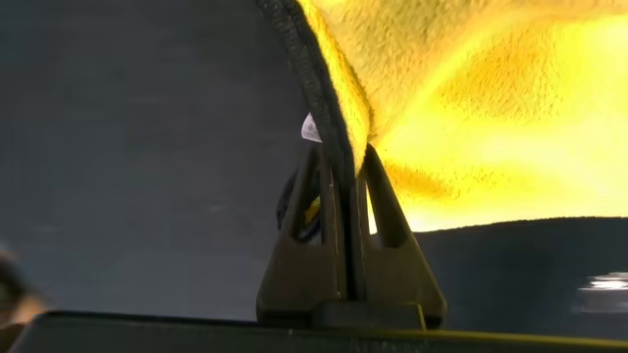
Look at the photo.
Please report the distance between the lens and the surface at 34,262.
Roughly 22.7 cm.

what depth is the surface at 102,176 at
18.7 cm, roughly.

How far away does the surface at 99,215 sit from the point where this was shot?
The depth is 20.3 cm.

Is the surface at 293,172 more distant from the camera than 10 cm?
Yes

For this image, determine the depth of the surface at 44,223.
Depth: 21.0 cm.

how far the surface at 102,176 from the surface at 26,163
I get 4.7 cm.

